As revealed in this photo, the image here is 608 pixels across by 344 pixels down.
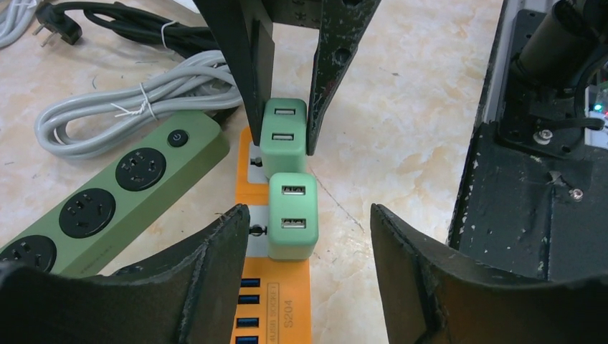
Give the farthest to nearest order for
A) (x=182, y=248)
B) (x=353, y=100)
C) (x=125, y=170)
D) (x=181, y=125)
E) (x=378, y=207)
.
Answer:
(x=353, y=100), (x=181, y=125), (x=125, y=170), (x=378, y=207), (x=182, y=248)

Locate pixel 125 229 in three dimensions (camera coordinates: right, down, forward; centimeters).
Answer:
(-13.1, 4.1, 21.8)

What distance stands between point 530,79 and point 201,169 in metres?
0.309

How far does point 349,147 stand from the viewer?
0.894ft

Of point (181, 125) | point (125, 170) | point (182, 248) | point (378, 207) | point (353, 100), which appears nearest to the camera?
point (182, 248)

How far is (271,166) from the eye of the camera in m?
0.181

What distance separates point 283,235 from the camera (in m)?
0.152

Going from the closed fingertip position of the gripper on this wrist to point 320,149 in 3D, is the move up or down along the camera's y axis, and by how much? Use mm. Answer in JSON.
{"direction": "up", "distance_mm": 39}

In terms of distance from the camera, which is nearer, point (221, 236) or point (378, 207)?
point (221, 236)

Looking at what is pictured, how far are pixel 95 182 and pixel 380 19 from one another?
33.1cm

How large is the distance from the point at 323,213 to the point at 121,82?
0.246 m

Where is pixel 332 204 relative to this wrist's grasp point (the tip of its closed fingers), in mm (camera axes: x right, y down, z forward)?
(19, 7, 97)

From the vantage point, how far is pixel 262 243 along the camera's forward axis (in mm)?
193

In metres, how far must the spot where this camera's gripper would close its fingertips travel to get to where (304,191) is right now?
0.016

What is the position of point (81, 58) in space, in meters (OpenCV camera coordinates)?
(-0.244, -0.122, 0.328)

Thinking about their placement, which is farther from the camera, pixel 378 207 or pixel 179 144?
pixel 179 144

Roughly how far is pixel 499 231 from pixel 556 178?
72mm

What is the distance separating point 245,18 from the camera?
0.134 m

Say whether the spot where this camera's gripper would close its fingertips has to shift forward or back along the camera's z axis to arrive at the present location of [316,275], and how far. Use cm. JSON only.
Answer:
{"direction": "forward", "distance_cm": 7.1}

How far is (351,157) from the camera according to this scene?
0.268m

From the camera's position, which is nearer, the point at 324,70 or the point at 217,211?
the point at 324,70

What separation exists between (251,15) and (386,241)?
0.380 feet

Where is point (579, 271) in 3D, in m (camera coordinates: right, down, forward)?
(0.191, 0.070, 0.216)

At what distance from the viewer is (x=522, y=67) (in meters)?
0.292

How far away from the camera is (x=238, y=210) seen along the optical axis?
135 millimetres

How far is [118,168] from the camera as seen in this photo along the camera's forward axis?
227 millimetres

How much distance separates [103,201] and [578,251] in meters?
0.342
